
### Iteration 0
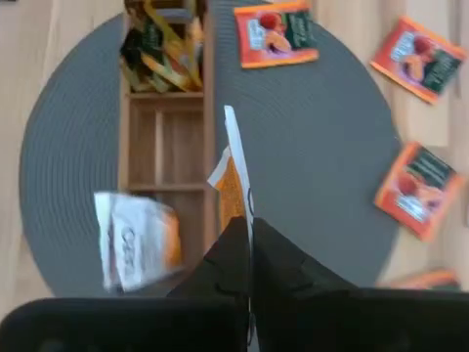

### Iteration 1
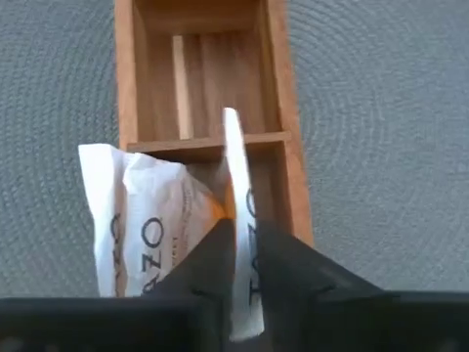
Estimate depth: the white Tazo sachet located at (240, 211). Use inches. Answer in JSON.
{"estimate_in": 4.0}
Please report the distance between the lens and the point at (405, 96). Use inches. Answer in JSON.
{"estimate_in": 7.8}
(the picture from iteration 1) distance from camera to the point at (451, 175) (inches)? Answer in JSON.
{"estimate_in": 7.6}
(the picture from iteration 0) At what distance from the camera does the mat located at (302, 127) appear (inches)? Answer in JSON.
{"estimate_in": 12.4}
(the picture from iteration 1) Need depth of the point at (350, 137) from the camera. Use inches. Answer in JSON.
{"estimate_in": 7.6}
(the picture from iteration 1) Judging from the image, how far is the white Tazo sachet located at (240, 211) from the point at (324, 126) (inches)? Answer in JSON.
{"estimate_in": 4.4}
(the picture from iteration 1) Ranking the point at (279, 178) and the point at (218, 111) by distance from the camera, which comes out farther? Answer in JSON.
{"estimate": "point at (218, 111)"}
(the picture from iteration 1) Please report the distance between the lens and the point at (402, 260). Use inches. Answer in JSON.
{"estimate_in": 7.2}
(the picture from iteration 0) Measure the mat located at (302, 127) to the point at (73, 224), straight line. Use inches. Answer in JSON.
{"estimate_in": 9.4}
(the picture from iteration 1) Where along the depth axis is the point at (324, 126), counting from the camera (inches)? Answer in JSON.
{"estimate_in": 7.6}
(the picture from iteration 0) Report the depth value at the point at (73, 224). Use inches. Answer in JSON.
{"estimate_in": 11.4}
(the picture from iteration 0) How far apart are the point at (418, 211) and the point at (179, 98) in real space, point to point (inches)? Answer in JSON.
{"estimate_in": 9.6}
